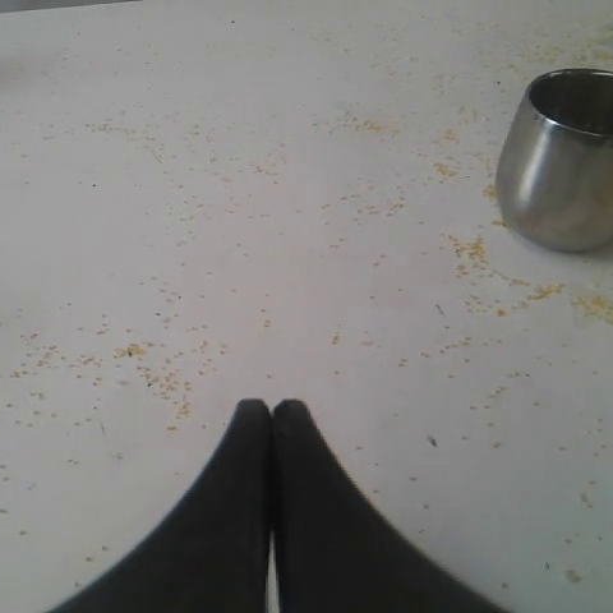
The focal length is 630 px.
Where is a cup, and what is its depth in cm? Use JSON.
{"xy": [599, 171], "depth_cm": 29.7}
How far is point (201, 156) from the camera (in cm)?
43.4
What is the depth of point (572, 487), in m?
0.24
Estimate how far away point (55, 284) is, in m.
0.35
